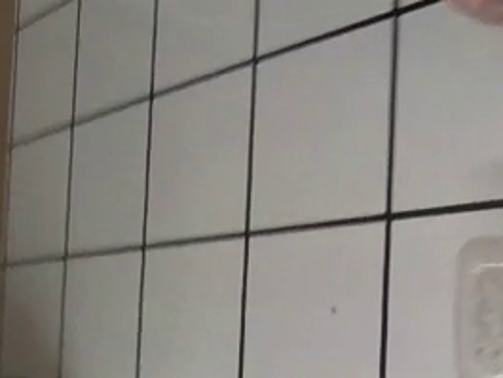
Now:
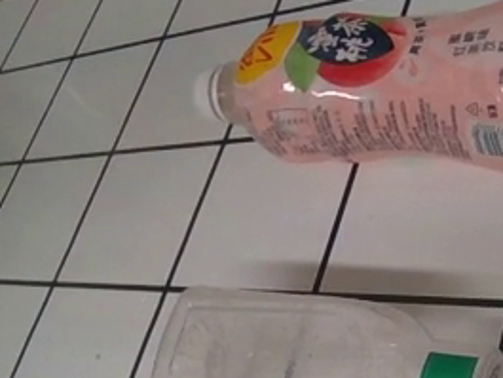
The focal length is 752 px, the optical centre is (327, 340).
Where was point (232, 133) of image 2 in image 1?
[403, 1]
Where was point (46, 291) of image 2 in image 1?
[242, 243]
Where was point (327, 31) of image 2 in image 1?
out of view
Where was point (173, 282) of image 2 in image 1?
[394, 206]
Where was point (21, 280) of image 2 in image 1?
[208, 235]
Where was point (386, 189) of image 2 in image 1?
out of view
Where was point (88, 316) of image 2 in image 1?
[303, 265]
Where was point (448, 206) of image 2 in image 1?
out of view
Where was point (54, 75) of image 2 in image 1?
out of view
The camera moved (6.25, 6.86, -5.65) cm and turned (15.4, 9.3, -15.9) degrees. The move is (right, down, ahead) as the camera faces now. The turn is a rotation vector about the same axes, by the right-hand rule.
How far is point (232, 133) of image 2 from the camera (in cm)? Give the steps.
Same point in image 1: (403, 1)
Lens distortion: small
Corrected for the turn = (403, 1) rotated by (-15.4, -9.3, 15.9) degrees = (336, 237)
Shift in x = 336 − 232 = 104 px
Pixels from centre = 336 − 327 = 9 px
Depth = (focal length × move right − pixels from centre × move ahead) / shift = (752 × 6.25 − 9 × (-5.65)) / 104 = (4700 − (-50.85)) / 104 = 4750.85 / 104 = 45.7 cm
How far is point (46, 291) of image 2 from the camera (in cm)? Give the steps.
Same point in image 1: (242, 243)
Lens distortion: small
Corrected for the turn = (242, 243) rotated by (-15.4, -9.3, 15.9) degrees = (119, 407)
Shift in y = 407 − 291 = 116 px
Pixels from centre = 407 − 340 = 67 px
Depth = (focal length × move down − pixels from centre × move ahead) / shift = (752 × 6.86 − 67 × (-5.65)) / 116 = (5158.72 − (-378.55)) / 116 = 5537.27 / 116 = 47.7 cm
